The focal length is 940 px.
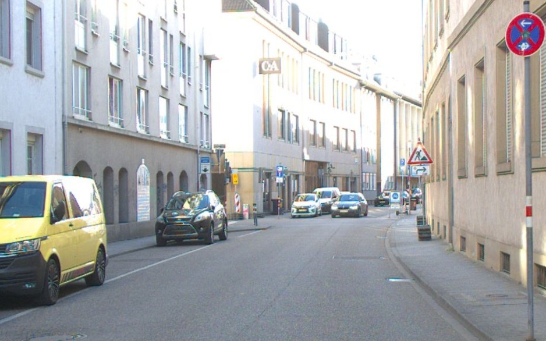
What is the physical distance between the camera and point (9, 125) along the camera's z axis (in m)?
22.3

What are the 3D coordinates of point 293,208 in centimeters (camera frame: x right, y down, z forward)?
(137, 236, 6110)

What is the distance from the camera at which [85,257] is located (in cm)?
1585

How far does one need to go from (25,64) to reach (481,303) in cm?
1454

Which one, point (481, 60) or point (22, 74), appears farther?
point (22, 74)

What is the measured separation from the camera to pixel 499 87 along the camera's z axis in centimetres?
1695

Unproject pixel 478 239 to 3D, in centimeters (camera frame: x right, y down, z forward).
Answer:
(435, 139, 1966)

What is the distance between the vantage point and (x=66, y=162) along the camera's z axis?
26300 millimetres

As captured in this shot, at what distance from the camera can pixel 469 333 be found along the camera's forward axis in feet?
35.4

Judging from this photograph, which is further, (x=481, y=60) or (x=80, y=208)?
(x=481, y=60)

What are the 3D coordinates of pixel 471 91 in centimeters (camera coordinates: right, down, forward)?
(438, -166, 2059)

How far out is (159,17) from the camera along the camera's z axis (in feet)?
123

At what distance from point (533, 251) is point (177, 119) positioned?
2758cm

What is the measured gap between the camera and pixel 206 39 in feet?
152

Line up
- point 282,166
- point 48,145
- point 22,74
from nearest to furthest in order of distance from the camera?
point 22,74
point 48,145
point 282,166

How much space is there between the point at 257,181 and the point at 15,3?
1483 inches

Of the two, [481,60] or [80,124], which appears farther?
[80,124]

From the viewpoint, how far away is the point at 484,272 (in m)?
17.4

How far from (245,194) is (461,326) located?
48.0m

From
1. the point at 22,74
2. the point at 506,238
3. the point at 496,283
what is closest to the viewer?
the point at 496,283

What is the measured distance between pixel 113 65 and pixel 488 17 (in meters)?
16.4

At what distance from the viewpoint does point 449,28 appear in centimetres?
2570

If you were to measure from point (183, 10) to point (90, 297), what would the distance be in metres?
28.0
